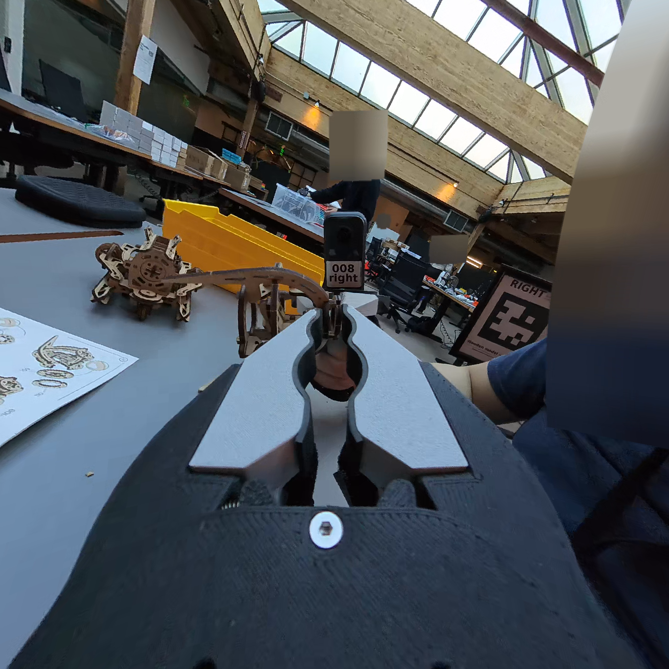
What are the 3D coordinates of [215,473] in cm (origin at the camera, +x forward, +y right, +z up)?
(6.4, -2.7, -3.1)

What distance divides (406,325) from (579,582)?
4.233 meters

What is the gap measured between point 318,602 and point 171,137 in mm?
3735

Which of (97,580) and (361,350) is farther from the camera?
(361,350)

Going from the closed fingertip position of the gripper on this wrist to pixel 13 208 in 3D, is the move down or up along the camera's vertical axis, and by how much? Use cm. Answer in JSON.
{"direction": "up", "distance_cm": 17.6}

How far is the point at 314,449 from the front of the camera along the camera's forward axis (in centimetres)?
25.7

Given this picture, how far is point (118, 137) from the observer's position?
7.166ft

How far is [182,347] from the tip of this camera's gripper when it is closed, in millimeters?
233

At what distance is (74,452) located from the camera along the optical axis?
173 millimetres

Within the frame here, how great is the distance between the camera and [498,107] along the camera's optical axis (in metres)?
3.691

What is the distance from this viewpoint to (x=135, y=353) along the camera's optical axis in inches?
10.63

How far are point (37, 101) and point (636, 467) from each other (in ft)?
21.420

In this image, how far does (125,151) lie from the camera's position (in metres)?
2.174

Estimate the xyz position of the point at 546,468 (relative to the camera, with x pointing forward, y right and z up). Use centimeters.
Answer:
(30.5, 23.0, -14.5)

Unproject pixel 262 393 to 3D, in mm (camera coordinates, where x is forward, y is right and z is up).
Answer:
(84, -21, -18)

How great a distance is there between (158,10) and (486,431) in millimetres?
8057

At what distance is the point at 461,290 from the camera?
14.775 feet

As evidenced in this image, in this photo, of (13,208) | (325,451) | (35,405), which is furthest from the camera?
(13,208)

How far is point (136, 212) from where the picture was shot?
562 mm

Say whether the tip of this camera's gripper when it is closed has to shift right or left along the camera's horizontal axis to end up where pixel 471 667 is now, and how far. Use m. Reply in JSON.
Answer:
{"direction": "right", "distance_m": 0.019}

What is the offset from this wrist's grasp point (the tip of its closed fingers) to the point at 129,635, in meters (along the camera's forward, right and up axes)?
(-0.113, -0.028, -0.057)

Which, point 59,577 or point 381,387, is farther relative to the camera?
point 59,577

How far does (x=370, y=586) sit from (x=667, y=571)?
310 mm

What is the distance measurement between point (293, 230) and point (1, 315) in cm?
160.0

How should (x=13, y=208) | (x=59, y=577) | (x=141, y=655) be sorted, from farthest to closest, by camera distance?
1. (x=13, y=208)
2. (x=59, y=577)
3. (x=141, y=655)

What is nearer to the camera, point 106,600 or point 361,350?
point 106,600

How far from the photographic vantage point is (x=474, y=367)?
0.470 m
